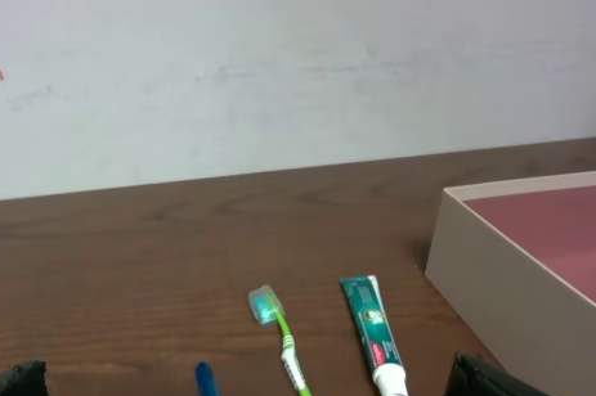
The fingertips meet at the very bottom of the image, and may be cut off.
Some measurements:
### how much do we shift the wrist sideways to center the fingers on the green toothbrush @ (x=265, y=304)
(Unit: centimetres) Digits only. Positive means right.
+2.3

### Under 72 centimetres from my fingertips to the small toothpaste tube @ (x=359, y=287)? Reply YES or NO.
YES.

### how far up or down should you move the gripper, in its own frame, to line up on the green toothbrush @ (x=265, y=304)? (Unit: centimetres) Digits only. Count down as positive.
+14.3

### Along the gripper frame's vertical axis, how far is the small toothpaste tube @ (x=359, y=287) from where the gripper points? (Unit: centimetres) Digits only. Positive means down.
+13.3

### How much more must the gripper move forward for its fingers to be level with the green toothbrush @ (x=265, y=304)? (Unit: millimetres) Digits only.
228

